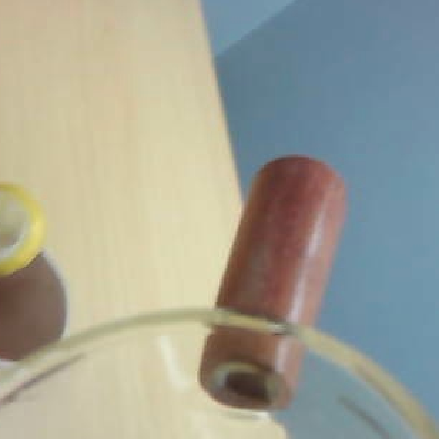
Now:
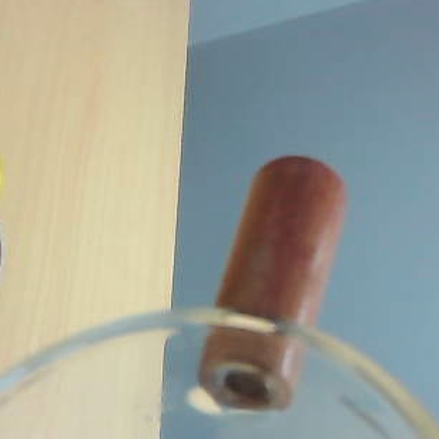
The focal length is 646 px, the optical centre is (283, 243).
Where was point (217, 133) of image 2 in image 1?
[275, 122]
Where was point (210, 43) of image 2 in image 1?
[243, 38]
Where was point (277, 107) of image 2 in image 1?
[324, 77]
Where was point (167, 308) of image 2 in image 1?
hidden
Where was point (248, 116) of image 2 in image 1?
[299, 95]
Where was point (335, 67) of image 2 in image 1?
[370, 18]
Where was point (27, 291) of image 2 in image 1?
[117, 320]
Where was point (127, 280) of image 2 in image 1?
[212, 284]
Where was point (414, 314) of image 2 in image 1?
out of view
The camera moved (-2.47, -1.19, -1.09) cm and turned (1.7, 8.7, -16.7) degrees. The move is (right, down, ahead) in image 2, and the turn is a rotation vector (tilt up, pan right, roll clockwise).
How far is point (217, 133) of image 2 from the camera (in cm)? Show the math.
Same point in image 1: (275, 122)
Lens distortion: small
Corrected for the turn = (275, 122) rotated by (-1.7, -8.7, 16.7) degrees = (210, 129)
Parallax in x = 210 - 217 = -7 px, too small to triangulate
Depth by eye ≈ 225.4 cm
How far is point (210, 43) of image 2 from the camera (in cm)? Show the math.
Same point in image 1: (243, 38)
Lens distortion: small
Corrected for the turn = (243, 38) rotated by (-1.7, -8.7, 16.7) degrees = (204, 39)
Parallax in x = 204 - 210 = -6 px, too small to triangulate
Depth by eye ≈ 249.9 cm
